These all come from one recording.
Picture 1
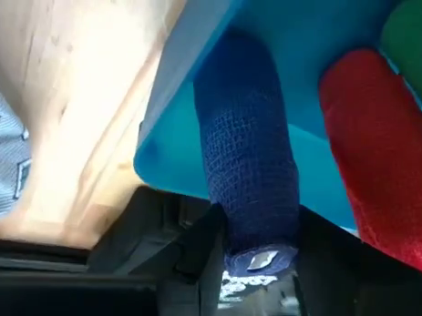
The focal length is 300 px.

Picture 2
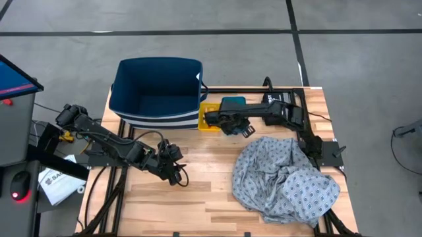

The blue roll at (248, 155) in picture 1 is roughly 3.2 centimetres across.
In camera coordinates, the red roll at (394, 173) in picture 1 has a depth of 11.6 centimetres.
